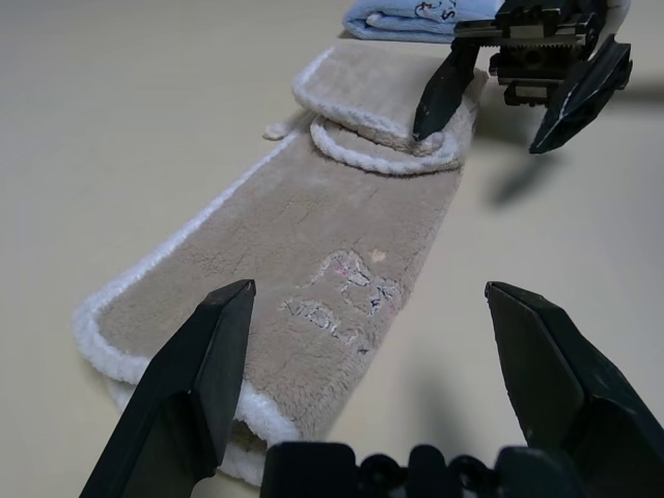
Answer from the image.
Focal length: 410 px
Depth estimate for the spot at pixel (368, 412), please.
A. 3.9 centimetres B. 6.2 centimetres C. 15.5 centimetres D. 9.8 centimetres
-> C
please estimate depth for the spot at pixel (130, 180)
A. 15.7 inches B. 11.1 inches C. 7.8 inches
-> B
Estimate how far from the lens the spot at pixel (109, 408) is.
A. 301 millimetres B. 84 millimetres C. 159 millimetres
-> C
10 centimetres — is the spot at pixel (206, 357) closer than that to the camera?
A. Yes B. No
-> A
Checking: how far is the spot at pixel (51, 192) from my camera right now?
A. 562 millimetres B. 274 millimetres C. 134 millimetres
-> B
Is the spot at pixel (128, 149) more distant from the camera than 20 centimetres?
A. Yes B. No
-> A
